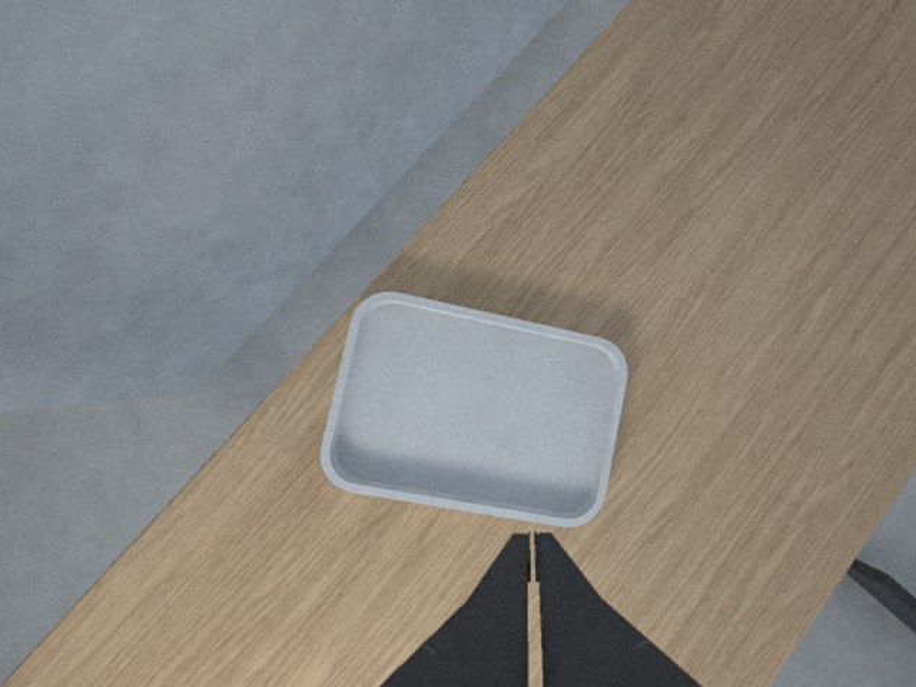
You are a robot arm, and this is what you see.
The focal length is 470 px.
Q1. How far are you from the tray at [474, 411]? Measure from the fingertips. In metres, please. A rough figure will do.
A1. around 0.32 meters

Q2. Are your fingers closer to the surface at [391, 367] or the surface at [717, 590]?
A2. the surface at [391, 367]

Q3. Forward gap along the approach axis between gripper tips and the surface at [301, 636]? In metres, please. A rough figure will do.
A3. around 0.25 meters

